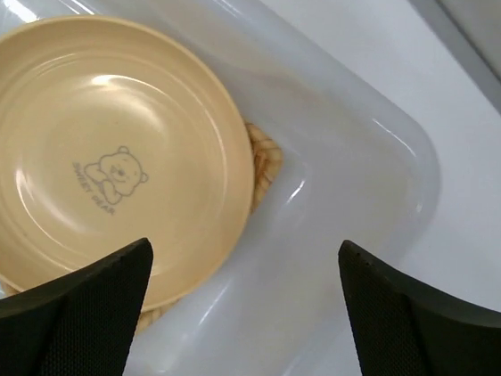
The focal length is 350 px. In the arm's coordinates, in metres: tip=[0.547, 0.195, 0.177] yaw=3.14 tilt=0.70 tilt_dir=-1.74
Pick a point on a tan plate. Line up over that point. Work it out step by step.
Tan plate: pixel (106, 141)
Going straight down, the gripper lands at: (232, 203)
Error right in the image ≈ -0.084 m
Error up in the image ≈ 0.042 m
Image right, in the arm's axes = (cos(yaw), sin(yaw)) = (cos(3.14), sin(3.14)) = (-1.000, 0.002)
Image up, in the arm's axes = (-sin(yaw), cos(yaw)) = (-0.002, -1.000)
Move = error right · image right + error up · image up = -0.084 · (-1.000, 0.002) + 0.042 · (-0.002, -1.000) = (0.084, -0.042) m
Goal = tip + move = (0.547, 0.195) + (0.084, -0.042) = (0.631, 0.153) m
Length of the move = √(0.084² + (-0.042)²) = 0.094 m
Lined up before moving (within 0.02 m)? 0.094 ≥ 0.02, so no
